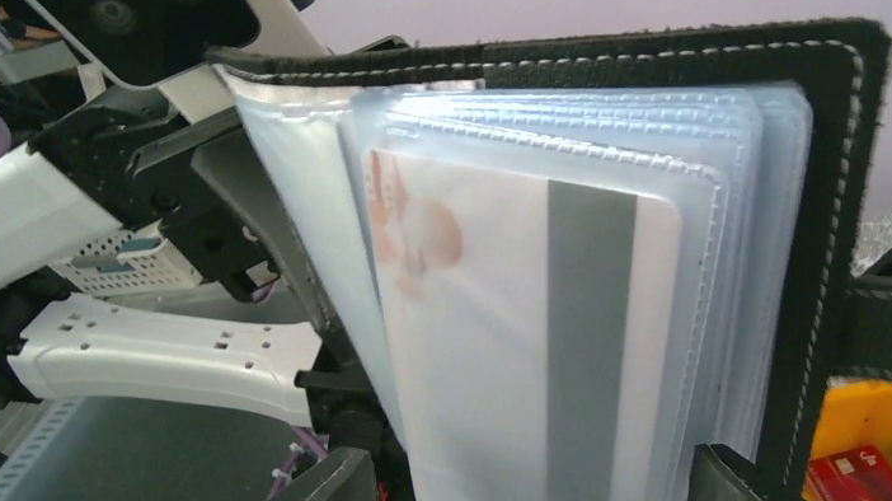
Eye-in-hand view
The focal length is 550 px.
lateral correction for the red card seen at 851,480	right
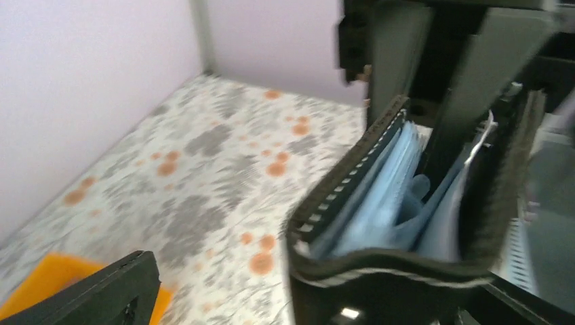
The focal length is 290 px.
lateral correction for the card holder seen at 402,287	right
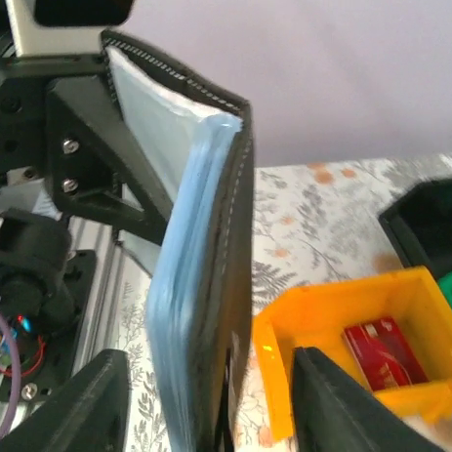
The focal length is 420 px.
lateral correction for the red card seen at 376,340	right
